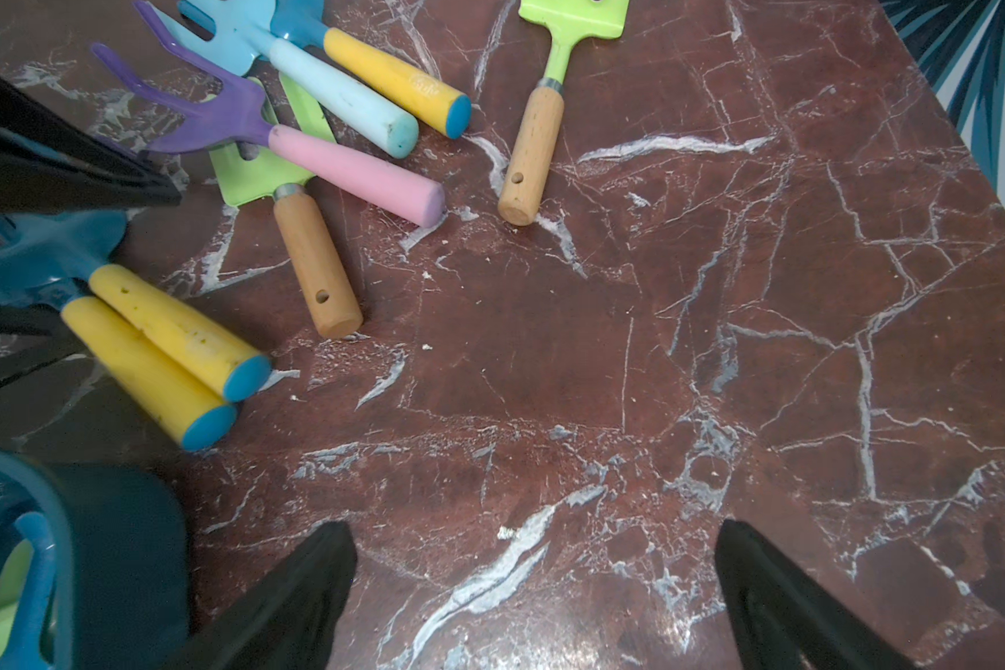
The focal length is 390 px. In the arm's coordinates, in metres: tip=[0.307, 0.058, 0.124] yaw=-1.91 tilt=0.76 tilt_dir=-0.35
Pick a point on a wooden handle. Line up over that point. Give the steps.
Wooden handle: at (529, 164)
Going straight down, the gripper lands at: (530, 492)
Offset right in the picture ≈ -0.003 m
Offset up in the picture ≈ 0.164 m
Picture right, in the arm's axes = (cos(yaw), sin(yaw)) = (cos(-1.91), sin(-1.91)) = (-0.333, -0.943)
Picture up, in the arm's axes = (-sin(yaw), cos(yaw)) = (0.943, -0.333)
Move = offset right · picture right + offset up · picture up = -0.003 · (-0.333, -0.943) + 0.164 · (0.943, -0.333) = (0.156, -0.052) m
New position = tip + move = (0.307, 0.058) + (0.156, -0.052) = (0.463, 0.006) m
Length of the move = √(0.156² + (-0.052)²) = 0.164 m
Lined up to begin with (within 0.02 m)? 0.164 ≥ 0.02, so no
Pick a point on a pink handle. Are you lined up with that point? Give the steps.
Pink handle: at (411, 195)
Going straight down, the gripper lands at: (530, 492)
Offset right in the picture ≈ -0.069 m
Offset up in the picture ≈ 0.145 m
Picture right, in the arm's axes = (cos(yaw), sin(yaw)) = (cos(-1.91), sin(-1.91)) = (-0.333, -0.943)
Picture up, in the arm's axes = (-sin(yaw), cos(yaw)) = (0.943, -0.333)
Move = offset right · picture right + offset up · picture up = -0.069 · (-0.333, -0.943) + 0.145 · (0.943, -0.333) = (0.160, 0.017) m
New position = tip + move = (0.307, 0.058) + (0.160, 0.017) = (0.467, 0.075) m
Length of the move = √(0.160² + 0.017²) = 0.161 m
Lined up (within 0.02 m)? 0.161 ≥ 0.02, so no
